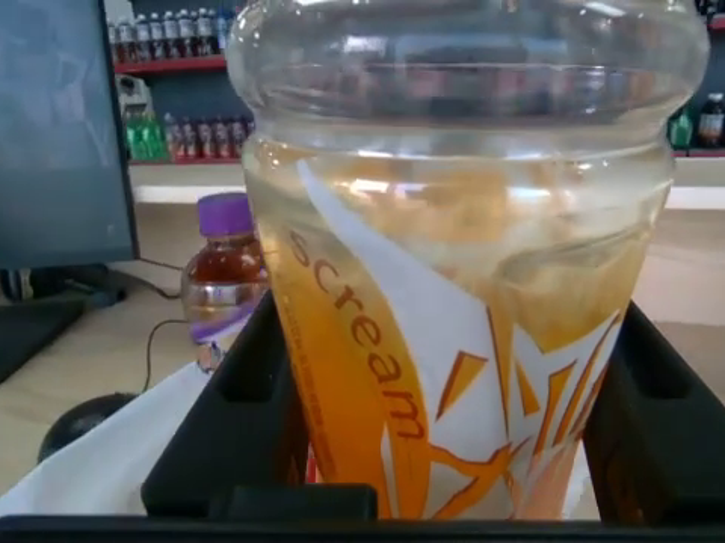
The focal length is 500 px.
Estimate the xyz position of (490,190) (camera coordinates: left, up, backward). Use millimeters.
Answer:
(-16, 10, -62)

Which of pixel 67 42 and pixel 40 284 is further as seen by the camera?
pixel 40 284

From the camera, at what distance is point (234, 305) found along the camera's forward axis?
25.0 centimetres

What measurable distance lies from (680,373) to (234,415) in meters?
0.075

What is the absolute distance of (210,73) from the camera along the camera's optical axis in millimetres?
2085

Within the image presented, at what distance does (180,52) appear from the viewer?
1.808 metres

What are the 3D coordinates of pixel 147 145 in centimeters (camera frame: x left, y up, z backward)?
(80.0, 47.3, -192.1)

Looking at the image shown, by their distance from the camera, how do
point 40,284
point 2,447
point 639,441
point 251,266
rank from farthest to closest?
point 40,284 > point 2,447 > point 251,266 > point 639,441

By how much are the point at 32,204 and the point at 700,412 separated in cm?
60.9

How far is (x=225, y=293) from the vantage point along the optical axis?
0.251 m

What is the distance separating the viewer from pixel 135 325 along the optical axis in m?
0.632

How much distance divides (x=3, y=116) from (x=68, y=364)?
0.262m

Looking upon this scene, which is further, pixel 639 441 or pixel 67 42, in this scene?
pixel 67 42

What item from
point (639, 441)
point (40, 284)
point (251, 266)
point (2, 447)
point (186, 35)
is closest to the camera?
point (639, 441)

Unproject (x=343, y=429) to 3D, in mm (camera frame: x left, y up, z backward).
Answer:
(3, -25, -80)

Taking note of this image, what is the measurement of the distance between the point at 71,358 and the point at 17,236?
14.3cm

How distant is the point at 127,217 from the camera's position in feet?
1.759

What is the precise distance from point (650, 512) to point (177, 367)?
21.12 inches

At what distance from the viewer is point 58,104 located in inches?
20.34

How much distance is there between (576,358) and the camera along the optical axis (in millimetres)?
74

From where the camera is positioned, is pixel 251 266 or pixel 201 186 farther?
pixel 201 186

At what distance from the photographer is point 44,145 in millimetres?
524

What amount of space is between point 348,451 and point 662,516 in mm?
47
